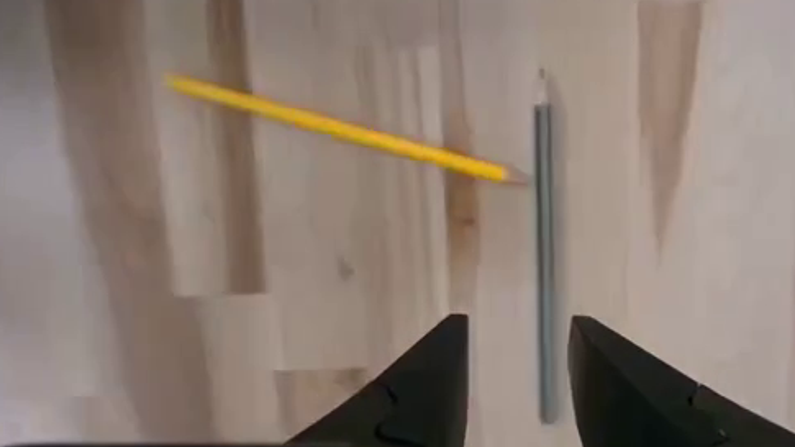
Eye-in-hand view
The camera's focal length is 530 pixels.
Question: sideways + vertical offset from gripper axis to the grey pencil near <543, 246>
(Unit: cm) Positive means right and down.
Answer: 2.2, 3.4

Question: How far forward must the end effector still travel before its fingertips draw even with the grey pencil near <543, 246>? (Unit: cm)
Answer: 15.4

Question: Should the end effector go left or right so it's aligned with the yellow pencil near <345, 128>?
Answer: left

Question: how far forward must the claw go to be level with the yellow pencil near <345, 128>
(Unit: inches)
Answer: 6.1

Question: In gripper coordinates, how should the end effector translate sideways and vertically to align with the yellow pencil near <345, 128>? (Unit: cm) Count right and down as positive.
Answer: -7.3, -2.4

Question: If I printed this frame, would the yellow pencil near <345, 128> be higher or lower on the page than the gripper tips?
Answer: higher

